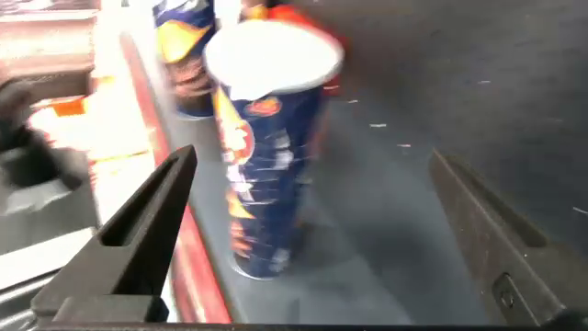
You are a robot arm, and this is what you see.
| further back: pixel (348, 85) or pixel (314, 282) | pixel (348, 85) |
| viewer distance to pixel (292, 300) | 292 millimeters |
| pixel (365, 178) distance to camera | 414 millimeters |
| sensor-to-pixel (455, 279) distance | 315 millimeters |
